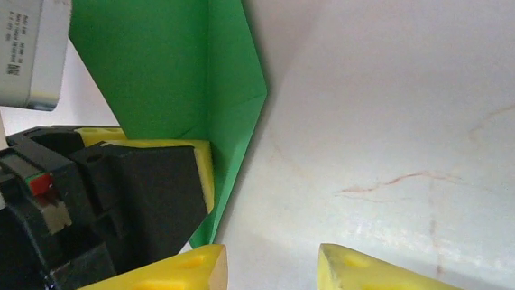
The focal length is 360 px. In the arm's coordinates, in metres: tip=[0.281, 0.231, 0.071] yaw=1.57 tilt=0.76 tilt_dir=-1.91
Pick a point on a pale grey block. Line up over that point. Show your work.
Pale grey block: at (18, 41)
Where the gripper would land: (376, 195)
Error right in the image ≈ -0.082 m
Error up in the image ≈ 0.058 m
Image right, in the arm's axes = (cos(yaw), sin(yaw)) = (cos(1.57), sin(1.57)) = (0.001, 1.000)
Image up, in the arm's axes = (-sin(yaw), cos(yaw)) = (-1.000, 0.001)
Move = error right · image right + error up · image up = -0.082 · (0.001, 1.000) + 0.058 · (-1.000, 0.001) = (-0.058, -0.082) m
New position = tip + move = (0.281, 0.231) + (-0.058, -0.082) = (0.223, 0.149) m
Distance to move = √((-0.058)² + (-0.082)²) = 0.100 m
Already lined up (within 0.02 m)? 0.100 ≥ 0.02, so no
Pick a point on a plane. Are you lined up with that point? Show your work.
Plane: at (152, 35)
Where the gripper would land: (376, 195)
Error right in the image ≈ -0.100 m
Error up in the image ≈ 0.061 m
Image right, in the arm's axes = (cos(yaw), sin(yaw)) = (cos(1.57), sin(1.57)) = (0.001, 1.000)
Image up, in the arm's axes = (-sin(yaw), cos(yaw)) = (-1.000, 0.001)
Move = error right · image right + error up · image up = -0.100 · (0.001, 1.000) + 0.061 · (-1.000, 0.001) = (-0.061, -0.100) m
New position = tip + move = (0.281, 0.231) + (-0.061, -0.100) = (0.220, 0.131) m
Distance to move = √((-0.061)² + (-0.100)²) = 0.117 m
Lined up (within 0.02 m)? 0.117 ≥ 0.02, so no
